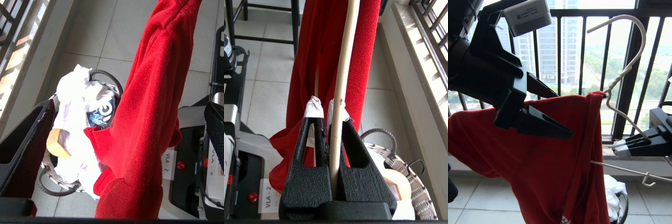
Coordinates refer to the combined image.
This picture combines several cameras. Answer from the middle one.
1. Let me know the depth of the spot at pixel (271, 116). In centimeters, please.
Somewhere near 103.8 cm.
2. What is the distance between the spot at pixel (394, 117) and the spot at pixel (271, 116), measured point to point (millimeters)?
Best guess: 687 mm.
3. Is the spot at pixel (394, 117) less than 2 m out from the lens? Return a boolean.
True
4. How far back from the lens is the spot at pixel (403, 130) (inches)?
45.8 in, roughly.
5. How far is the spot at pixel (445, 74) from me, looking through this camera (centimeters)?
100.7 cm from the camera.
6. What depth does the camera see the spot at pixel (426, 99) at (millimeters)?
999 mm or so.
